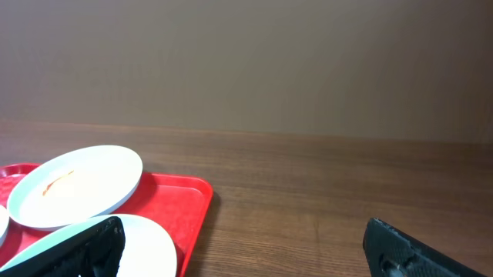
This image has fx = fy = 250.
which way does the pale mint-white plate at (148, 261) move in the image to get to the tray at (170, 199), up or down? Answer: Up.
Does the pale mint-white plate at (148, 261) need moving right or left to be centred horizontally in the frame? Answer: Right.
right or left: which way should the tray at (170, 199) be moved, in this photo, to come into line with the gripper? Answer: Right.
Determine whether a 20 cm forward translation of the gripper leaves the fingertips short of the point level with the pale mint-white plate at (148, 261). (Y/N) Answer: N.
